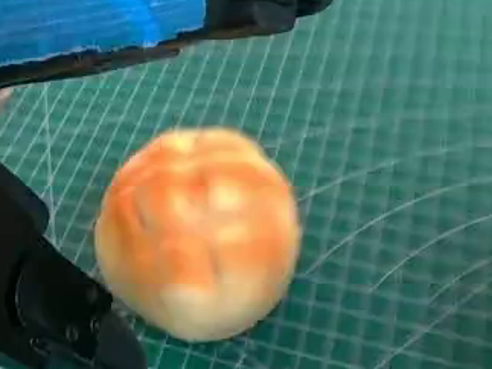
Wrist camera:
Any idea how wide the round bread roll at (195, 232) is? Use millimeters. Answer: I'd put it at 76 millimeters.
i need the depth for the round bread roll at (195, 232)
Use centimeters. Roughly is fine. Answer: That's 19 centimeters.
